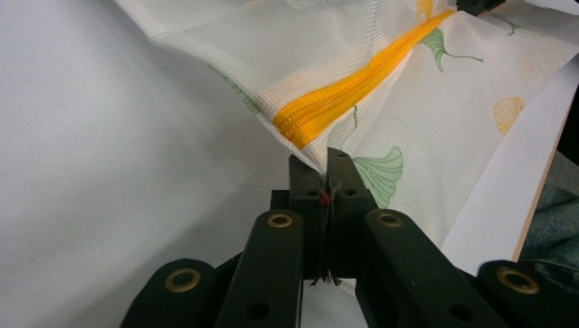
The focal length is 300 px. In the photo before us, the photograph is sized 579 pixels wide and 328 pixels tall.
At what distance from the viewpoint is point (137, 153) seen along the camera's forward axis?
0.115 m

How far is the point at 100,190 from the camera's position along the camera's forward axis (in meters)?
0.105

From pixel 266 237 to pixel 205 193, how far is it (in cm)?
5.9

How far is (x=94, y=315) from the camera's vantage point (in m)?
0.090

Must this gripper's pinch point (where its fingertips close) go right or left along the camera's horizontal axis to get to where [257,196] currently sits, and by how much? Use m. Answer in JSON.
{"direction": "left", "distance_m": 0.023}

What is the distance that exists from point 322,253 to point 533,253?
0.405 metres

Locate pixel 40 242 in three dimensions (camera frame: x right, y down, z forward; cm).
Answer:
(-7.9, 2.5, 9.3)

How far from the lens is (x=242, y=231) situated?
0.384 ft

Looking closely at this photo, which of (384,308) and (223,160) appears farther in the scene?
(223,160)

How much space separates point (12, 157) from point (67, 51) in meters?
0.050

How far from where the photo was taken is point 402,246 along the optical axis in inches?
2.48

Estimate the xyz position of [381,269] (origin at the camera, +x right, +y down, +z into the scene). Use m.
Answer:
(0.019, 0.022, 0.062)

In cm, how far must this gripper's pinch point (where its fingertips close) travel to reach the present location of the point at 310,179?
2.4

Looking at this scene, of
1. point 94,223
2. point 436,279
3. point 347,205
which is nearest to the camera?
point 436,279

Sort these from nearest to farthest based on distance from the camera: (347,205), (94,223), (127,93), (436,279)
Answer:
(436,279) → (347,205) → (94,223) → (127,93)

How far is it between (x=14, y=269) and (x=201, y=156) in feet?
0.221

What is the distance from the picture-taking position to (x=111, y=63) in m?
0.127

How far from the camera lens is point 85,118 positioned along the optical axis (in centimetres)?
11.4

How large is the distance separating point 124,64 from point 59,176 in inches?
2.18

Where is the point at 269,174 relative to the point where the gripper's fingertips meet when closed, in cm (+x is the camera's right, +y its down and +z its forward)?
(-1.8, -0.3, 0.8)

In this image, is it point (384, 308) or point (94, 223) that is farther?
point (94, 223)

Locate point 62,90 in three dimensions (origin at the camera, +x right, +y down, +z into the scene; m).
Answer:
(-0.089, -0.029, 0.115)

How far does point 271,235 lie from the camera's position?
0.218 ft

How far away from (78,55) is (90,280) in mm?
92

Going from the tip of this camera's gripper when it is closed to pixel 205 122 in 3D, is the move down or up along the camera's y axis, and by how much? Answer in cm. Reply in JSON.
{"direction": "up", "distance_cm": 2.6}

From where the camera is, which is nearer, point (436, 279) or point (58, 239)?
point (436, 279)

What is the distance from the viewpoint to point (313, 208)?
3.11 inches
